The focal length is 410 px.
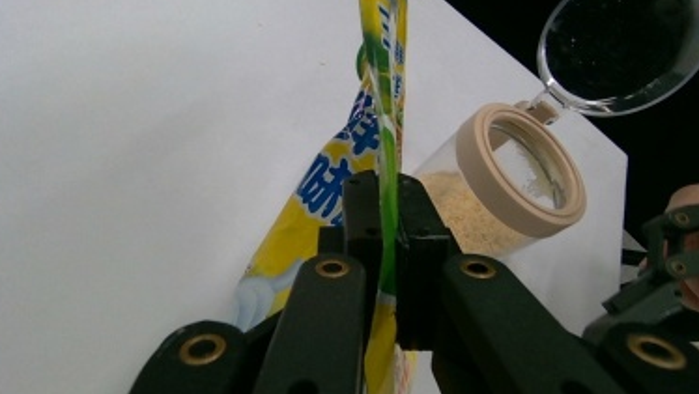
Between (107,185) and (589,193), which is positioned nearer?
(107,185)

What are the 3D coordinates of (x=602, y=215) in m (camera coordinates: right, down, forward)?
(0.255, 0.019, 0.413)

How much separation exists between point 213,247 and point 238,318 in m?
0.040

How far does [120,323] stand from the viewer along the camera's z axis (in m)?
0.176

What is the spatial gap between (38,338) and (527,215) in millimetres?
224

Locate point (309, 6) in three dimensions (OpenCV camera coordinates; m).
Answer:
(-0.036, -0.169, 0.359)

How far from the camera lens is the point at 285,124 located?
27.8 centimetres

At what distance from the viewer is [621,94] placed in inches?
9.23

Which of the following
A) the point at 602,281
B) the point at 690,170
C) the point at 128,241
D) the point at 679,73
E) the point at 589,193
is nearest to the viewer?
the point at 128,241

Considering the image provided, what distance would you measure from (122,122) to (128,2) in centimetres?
10.1

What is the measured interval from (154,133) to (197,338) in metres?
0.202

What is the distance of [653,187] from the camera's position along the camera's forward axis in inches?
49.92

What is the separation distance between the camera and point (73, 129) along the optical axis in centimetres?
20.9

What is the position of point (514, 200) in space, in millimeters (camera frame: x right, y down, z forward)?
(80, 2, 199)

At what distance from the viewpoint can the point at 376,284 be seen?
83 millimetres

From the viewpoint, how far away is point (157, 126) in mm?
233

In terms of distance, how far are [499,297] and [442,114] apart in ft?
1.060

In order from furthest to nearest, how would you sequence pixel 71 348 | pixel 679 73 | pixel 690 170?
pixel 690 170 > pixel 679 73 > pixel 71 348

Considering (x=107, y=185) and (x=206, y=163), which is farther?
(x=206, y=163)

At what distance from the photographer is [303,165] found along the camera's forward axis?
0.879ft

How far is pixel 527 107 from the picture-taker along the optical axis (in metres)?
0.254

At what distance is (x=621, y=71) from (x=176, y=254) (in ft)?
0.862

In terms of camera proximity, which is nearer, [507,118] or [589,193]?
[507,118]
